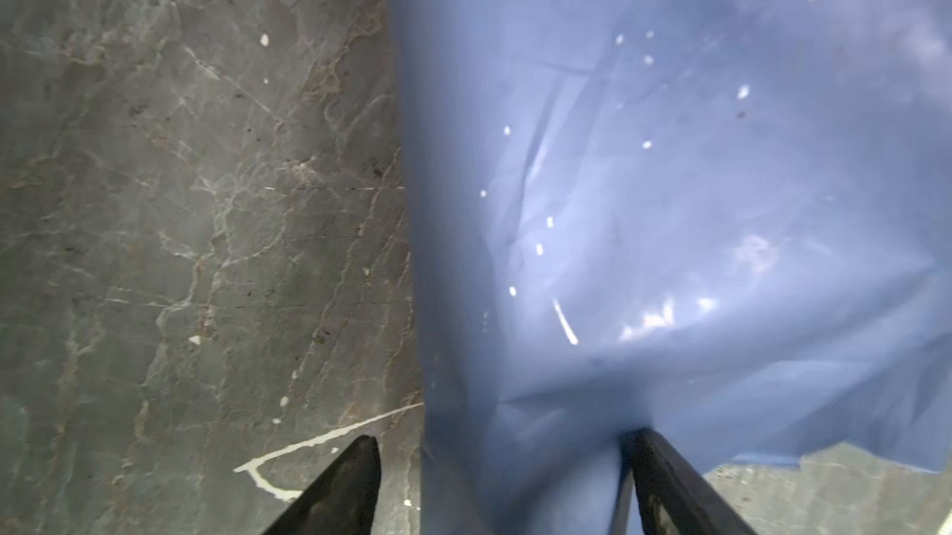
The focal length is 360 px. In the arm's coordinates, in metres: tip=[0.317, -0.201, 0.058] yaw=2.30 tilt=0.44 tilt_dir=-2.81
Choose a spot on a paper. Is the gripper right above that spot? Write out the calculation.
Paper: at (688, 202)
Where the gripper would land: (487, 386)
Error right in the picture ~ 0.025 m
Error up in the picture ~ 0.061 m
Picture right, in the arm's axes = (cos(yaw), sin(yaw)) = (cos(2.30), sin(2.30)) = (-0.666, 0.746)
Picture up, in the arm's axes = (-sin(yaw), cos(yaw)) = (-0.746, -0.666)
Move = error right * picture right + error up * picture up = 0.025 * (-0.666, 0.746) + 0.061 * (-0.746, -0.666) = (-0.062, -0.022) m
New position = tip + move = (0.317, -0.201) + (-0.062, -0.022) = (0.255, -0.223) m
Length of the move = sqrt((-0.062)**2 + (-0.022)**2) = 0.066 m
Lined up (within 0.02 m)? 0.066 >= 0.02, so no
